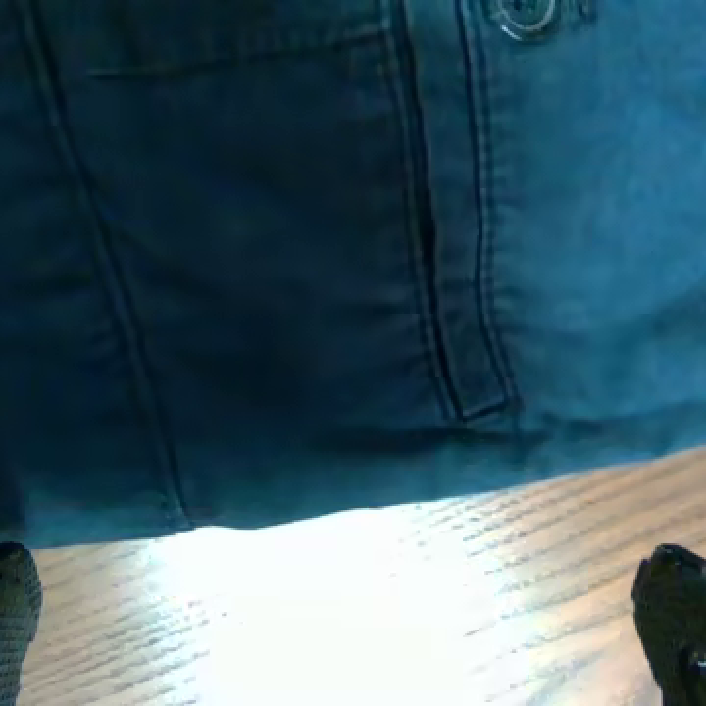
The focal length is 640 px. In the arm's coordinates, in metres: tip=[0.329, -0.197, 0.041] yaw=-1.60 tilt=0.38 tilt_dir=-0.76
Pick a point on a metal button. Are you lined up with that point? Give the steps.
Metal button: at (522, 30)
Spot straight below the gripper: (286, 478)
Gap right in the picture ≈ 0.048 m
Gap up in the picture ≈ 0.092 m
Picture right, in the arm's axes = (cos(yaw), sin(yaw)) = (cos(-1.60), sin(-1.60)) = (-0.029, -1.000)
Picture up, in the arm's axes = (-sin(yaw), cos(yaw)) = (1.000, -0.029)
Move = gap right × picture right + gap up × picture up = 0.048 × (-0.029, -1.000) + 0.092 × (1.000, -0.029) = (0.091, -0.051) m
Target = tip + move = (0.329, -0.197) + (0.091, -0.051) = (0.420, -0.248) m
Length of the move = √(0.091² + (-0.051)²) = 0.104 m
Lined up (within 0.02 m)? 0.104 ≥ 0.02, so no
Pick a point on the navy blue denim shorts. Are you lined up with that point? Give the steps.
Navy blue denim shorts: at (322, 255)
Spot straight below the gripper: (286, 478)
Gap right in the picture ≈ 0.008 m
Gap up in the picture ≈ 0.047 m
Picture right, in the arm's axes = (cos(yaw), sin(yaw)) = (cos(-1.60), sin(-1.60)) = (-0.029, -1.000)
Picture up, in the arm's axes = (-sin(yaw), cos(yaw)) = (1.000, -0.029)
Move = gap right × picture right + gap up × picture up = 0.008 × (-0.029, -1.000) + 0.047 × (1.000, -0.029) = (0.047, -0.009) m
Target = tip + move = (0.329, -0.197) + (0.047, -0.009) = (0.376, -0.206) m
Length of the move = √(0.047² + (-0.009)²) = 0.048 m
Lined up (within 0.02 m)? 0.048 ≥ 0.02, so no
